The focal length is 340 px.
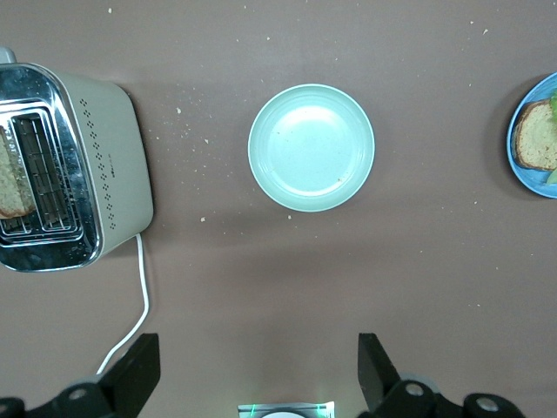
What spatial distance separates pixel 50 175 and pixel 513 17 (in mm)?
671

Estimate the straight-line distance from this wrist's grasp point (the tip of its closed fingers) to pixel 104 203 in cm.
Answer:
34.5

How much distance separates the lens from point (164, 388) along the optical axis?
0.682 metres

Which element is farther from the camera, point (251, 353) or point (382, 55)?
point (251, 353)

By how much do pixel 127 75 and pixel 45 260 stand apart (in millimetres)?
307

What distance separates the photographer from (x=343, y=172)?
551 mm

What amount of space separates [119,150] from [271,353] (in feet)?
1.484

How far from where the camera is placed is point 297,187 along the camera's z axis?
1.845 ft

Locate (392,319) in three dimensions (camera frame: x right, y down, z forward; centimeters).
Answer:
(20.6, 19.6, 61.9)

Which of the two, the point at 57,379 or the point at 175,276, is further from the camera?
the point at 57,379

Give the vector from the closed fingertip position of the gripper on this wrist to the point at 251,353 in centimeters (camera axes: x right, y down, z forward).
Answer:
(-4.6, 21.2, 48.7)

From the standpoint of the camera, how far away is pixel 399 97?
1.727ft

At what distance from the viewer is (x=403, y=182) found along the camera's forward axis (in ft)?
1.832

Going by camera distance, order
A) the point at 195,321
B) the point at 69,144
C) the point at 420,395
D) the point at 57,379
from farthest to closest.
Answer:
the point at 57,379, the point at 195,321, the point at 69,144, the point at 420,395

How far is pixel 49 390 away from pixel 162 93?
25.56 inches

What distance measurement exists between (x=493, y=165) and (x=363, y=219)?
22.5 cm

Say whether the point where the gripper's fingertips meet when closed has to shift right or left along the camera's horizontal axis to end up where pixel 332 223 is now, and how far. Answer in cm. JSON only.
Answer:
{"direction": "right", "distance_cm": 9.9}

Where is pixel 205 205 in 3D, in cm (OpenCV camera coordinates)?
(-13.0, -1.1, 58.3)

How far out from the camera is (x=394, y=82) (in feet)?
1.711

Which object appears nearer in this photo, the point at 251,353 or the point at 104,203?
the point at 104,203

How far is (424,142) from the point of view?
541 millimetres

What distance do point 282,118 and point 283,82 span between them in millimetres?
56

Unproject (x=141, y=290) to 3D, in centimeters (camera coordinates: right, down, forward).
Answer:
(-26.1, 14.6, 62.8)

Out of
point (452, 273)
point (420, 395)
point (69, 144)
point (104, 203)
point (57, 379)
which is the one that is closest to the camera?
point (420, 395)

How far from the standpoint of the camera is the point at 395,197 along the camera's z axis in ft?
1.852

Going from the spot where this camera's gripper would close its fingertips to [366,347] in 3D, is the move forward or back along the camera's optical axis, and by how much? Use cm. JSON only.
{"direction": "back", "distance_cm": 2.9}

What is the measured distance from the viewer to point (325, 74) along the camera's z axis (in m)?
0.523
